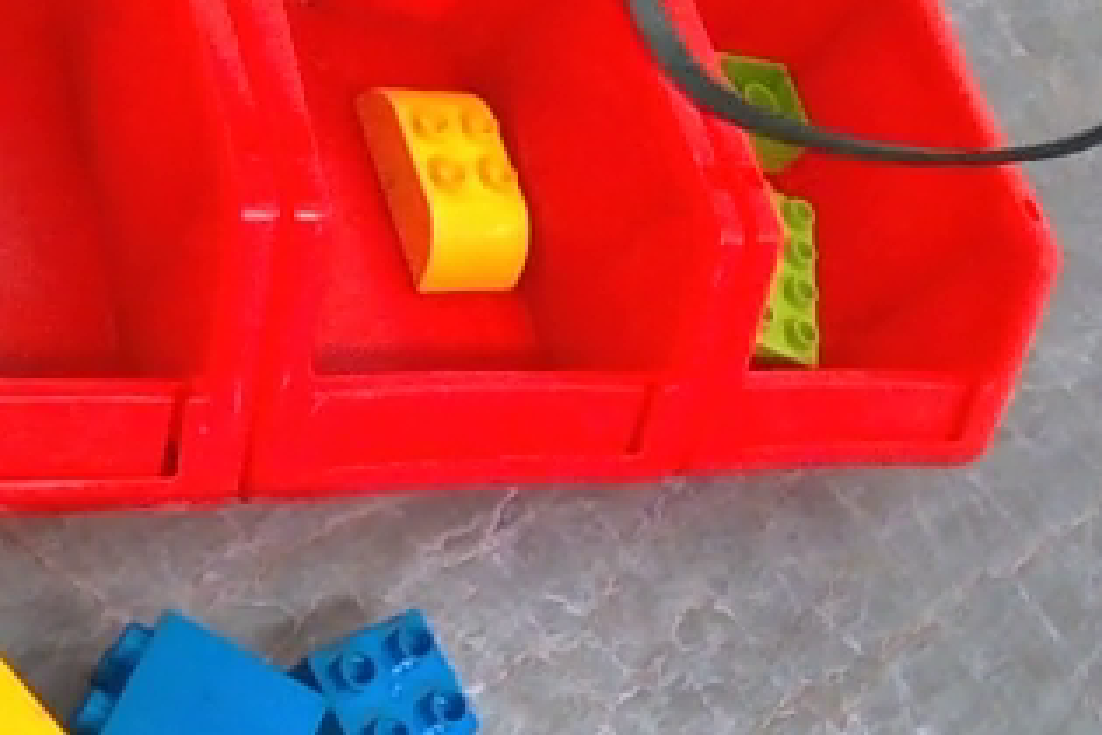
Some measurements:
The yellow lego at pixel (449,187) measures 0.04 m across.
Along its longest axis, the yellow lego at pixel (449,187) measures 0.06 m.
